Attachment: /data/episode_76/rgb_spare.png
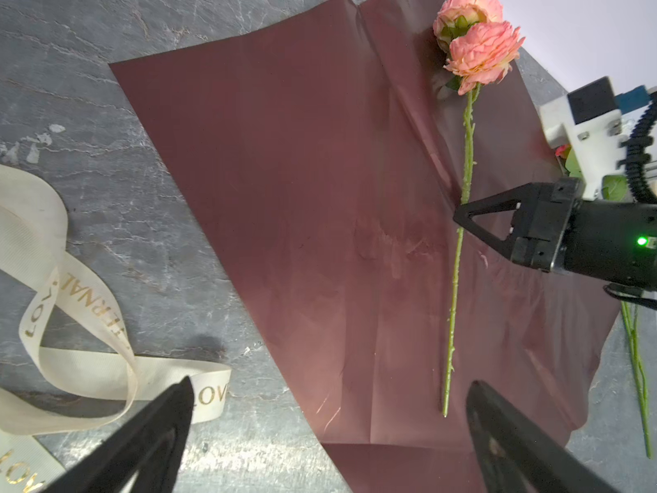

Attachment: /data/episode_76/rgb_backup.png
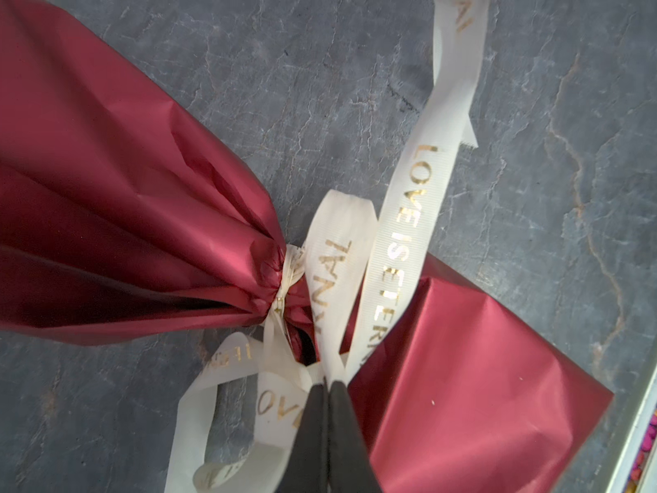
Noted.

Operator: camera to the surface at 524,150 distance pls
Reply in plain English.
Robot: In this image, the depth of the surface at 524,150 is roughly 23.0 cm.
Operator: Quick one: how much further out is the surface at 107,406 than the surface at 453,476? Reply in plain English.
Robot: With the surface at 453,476 set to zero depth, the surface at 107,406 sits at 6.1 cm.
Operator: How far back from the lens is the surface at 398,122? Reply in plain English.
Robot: From the viewpoint of this photo, the surface at 398,122 is 23.2 cm away.
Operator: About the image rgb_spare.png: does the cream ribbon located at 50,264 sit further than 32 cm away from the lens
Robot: nope
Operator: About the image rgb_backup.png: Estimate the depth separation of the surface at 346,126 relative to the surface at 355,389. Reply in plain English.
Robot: The range offset of the surface at 346,126 beyond the surface at 355,389 is 7.6 cm.
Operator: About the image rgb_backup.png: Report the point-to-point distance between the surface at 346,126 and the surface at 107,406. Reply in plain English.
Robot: Going straight from the surface at 346,126 to the surface at 107,406 covers 26.7 cm.
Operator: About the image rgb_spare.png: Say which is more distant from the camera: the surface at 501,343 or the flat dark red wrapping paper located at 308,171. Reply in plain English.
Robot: Measured from the camera, the farther of the surface at 501,343 and the flat dark red wrapping paper located at 308,171 is the surface at 501,343.
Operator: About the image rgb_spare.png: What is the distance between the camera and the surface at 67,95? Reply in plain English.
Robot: The estimated depth of the surface at 67,95 from the camera is 18.2 cm.
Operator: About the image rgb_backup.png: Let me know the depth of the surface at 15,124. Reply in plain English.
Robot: From the lens, the surface at 15,124 is about 11.5 cm away.
